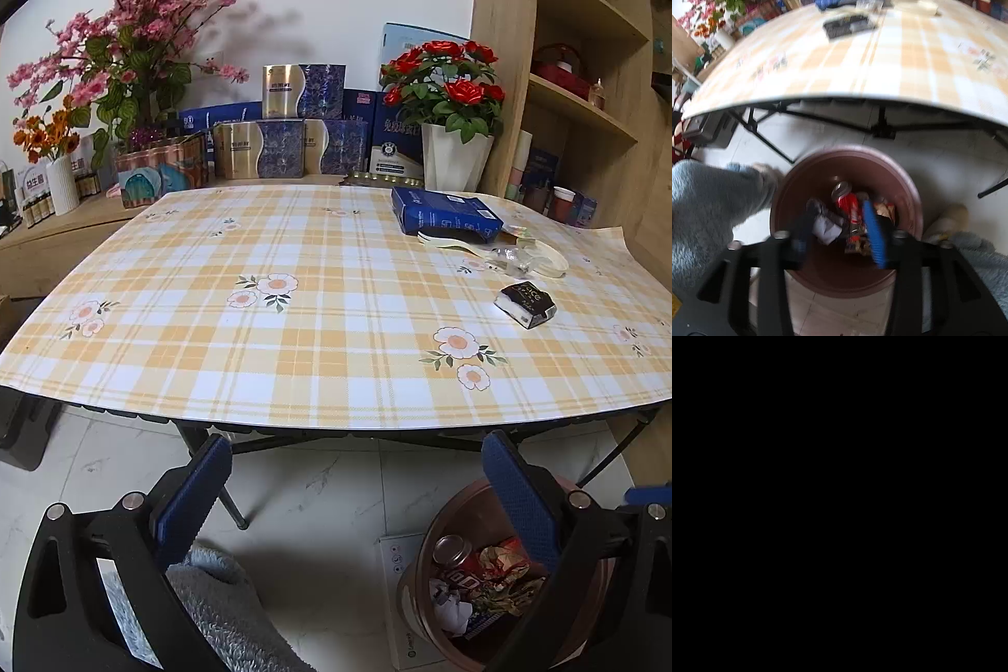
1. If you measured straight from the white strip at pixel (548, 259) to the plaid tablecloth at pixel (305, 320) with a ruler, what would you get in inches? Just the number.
15.5
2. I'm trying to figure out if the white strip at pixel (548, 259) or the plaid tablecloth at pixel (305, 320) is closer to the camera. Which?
plaid tablecloth
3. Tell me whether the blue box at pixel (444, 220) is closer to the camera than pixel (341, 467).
yes
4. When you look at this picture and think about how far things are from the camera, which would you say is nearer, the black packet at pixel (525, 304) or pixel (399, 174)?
black packet at pixel (525, 304)
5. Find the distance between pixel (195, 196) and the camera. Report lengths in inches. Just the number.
21.2
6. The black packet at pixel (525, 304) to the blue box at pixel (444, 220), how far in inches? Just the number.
6.8
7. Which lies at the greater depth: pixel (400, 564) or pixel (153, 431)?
pixel (153, 431)
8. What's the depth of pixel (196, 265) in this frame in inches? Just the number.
12.8
